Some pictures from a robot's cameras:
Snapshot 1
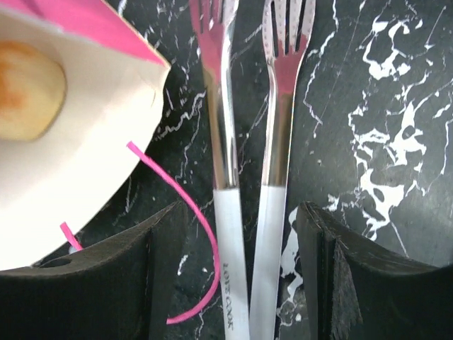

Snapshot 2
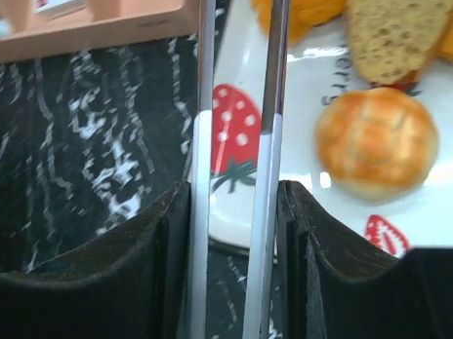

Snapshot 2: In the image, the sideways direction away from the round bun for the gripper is left.
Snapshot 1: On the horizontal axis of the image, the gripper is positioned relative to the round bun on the right.
